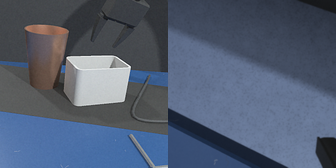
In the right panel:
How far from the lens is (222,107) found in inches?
44.23

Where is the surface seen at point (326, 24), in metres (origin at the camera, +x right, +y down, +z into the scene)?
(0.281, -0.223, 1.044)

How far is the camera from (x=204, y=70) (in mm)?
1140

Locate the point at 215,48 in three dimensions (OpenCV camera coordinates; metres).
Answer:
(-0.152, -0.147, 1.131)

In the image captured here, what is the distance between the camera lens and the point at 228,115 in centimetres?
111.9

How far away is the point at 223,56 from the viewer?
1124mm

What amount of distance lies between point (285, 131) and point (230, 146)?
91.5 centimetres

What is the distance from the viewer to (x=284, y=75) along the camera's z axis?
1.074 m

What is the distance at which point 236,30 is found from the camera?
3.654ft

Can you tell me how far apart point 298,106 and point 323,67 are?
174 mm

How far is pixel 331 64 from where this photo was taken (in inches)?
40.92

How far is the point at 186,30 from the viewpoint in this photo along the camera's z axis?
3.797ft

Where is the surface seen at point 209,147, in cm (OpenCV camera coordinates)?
(-2.7, 4.0, 17.1)

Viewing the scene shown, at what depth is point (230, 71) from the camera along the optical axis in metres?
1.118
